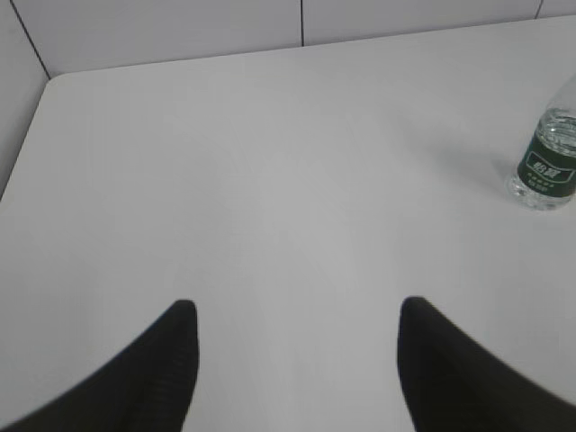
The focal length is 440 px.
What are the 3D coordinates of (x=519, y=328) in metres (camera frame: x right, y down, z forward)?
(0.198, 0.109, 0.383)

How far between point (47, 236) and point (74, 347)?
148 mm

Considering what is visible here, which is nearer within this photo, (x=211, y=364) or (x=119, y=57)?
(x=211, y=364)

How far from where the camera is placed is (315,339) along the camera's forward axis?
1.275 ft

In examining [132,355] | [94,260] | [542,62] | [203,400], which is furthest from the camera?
[542,62]

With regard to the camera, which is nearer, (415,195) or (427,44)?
(415,195)

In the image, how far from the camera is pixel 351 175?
20.40 inches

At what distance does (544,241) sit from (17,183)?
1.965 feet

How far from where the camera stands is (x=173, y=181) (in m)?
0.533

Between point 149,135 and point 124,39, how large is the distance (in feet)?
0.641

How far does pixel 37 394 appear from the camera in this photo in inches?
14.79

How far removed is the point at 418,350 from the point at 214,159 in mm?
476

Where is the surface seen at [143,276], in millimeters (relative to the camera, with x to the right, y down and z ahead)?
(-145, 76, 446)

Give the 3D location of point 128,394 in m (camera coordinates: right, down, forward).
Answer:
(-0.027, 0.033, 0.075)

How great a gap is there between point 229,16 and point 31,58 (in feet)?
0.985

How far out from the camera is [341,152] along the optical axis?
0.545 metres

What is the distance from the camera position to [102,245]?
477 millimetres

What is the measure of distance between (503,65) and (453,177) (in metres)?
0.248

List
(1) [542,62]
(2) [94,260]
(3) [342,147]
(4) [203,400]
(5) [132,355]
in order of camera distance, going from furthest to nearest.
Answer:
(1) [542,62]
(3) [342,147]
(2) [94,260]
(4) [203,400]
(5) [132,355]

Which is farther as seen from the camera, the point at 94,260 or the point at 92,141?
the point at 92,141

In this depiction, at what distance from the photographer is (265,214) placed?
488 mm

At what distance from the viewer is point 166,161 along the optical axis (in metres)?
0.558

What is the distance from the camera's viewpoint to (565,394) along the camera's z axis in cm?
34.5
